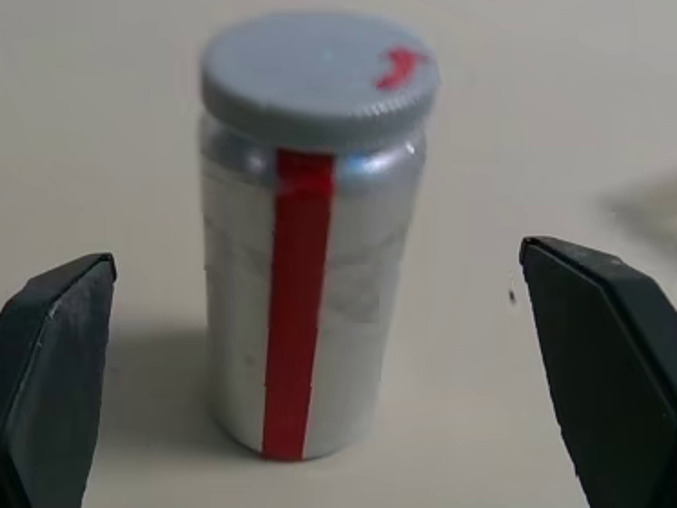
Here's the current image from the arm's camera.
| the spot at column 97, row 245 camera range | 249 mm |
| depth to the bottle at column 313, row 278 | 149 mm |
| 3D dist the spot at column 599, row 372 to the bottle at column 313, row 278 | 64 mm |
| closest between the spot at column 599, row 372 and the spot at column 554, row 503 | the spot at column 599, row 372 |
